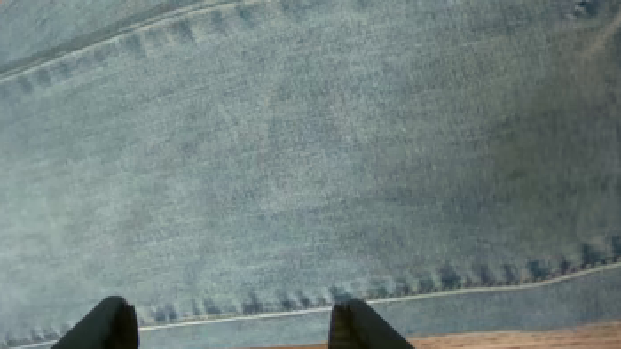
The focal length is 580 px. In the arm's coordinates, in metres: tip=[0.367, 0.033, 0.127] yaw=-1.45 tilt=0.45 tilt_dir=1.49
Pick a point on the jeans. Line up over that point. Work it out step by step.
Jeans: pixel (329, 93)
Going straight down, the gripper lands at: (392, 100)
Gap right in the image ≈ -0.024 m
Gap up in the image ≈ 0.000 m
Image right, in the arm's axes = (cos(yaw), sin(yaw)) = (cos(-1.45), sin(-1.45)) = (0.121, -0.993)
Image up, in the arm's axes = (-sin(yaw), cos(yaw)) = (0.993, 0.121)
Move = gap right · image right + gap up · image up = -0.024 · (0.121, -0.993) + 0.000 · (0.993, 0.121) = (-0.003, 0.024) m
Target = tip + move = (0.367, 0.033) + (-0.003, 0.024) = (0.364, 0.057) m
Distance to move = √((-0.003)² + 0.024²) = 0.024 m
Lined up already (within 0.02 m)? 0.024 ≥ 0.02, so no
